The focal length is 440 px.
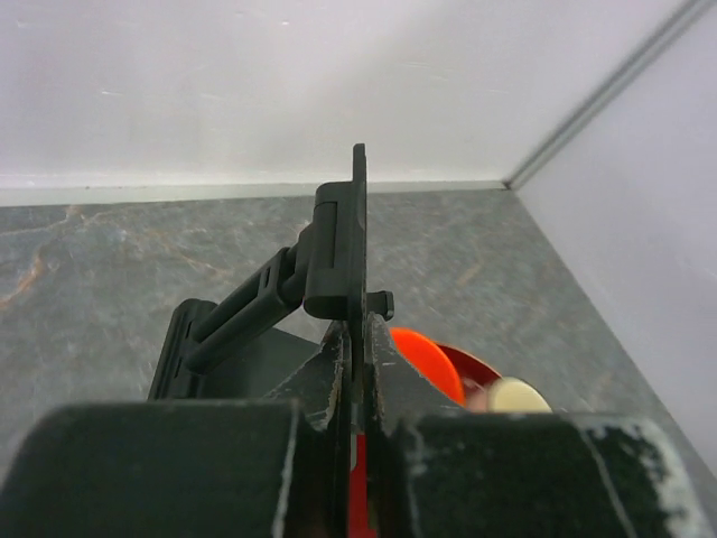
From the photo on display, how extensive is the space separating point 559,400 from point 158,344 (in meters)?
0.497

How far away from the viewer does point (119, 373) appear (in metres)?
0.354

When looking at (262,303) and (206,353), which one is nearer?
(262,303)

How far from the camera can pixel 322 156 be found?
57.8cm

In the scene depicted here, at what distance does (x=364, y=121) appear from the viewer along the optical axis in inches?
21.93

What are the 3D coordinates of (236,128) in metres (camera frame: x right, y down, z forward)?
(-0.139, -0.154, 0.475)

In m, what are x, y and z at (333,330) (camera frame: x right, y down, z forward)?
(-0.009, 0.017, 0.129)

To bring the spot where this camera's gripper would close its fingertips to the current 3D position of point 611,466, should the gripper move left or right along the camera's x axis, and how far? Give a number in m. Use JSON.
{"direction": "right", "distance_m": 0.019}

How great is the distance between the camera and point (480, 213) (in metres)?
0.752

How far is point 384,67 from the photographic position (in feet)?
1.632

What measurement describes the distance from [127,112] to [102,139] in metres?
0.038

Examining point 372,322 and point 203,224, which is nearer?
point 372,322

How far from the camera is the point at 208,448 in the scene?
32 mm

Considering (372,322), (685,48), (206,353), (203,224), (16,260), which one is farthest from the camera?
(685,48)

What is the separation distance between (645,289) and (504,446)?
0.845 m

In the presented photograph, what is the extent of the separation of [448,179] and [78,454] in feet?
2.587

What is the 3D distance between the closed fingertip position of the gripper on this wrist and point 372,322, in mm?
14

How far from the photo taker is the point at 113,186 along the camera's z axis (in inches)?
17.65

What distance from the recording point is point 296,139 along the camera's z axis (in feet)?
1.738

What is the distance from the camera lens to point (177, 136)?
448 millimetres

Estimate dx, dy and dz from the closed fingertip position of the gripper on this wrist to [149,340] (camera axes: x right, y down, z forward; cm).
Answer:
(-18.6, 4.2, 23.0)

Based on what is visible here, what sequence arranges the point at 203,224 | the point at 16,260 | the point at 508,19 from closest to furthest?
the point at 16,260
the point at 203,224
the point at 508,19

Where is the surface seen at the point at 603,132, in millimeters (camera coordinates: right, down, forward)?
(414, -239, 756)

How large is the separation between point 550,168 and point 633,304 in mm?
289

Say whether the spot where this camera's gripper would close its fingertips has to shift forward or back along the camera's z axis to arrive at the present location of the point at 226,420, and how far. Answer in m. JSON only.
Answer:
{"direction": "back", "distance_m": 0.116}

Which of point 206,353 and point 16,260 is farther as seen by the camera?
point 16,260

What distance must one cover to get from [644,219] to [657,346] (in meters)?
0.217
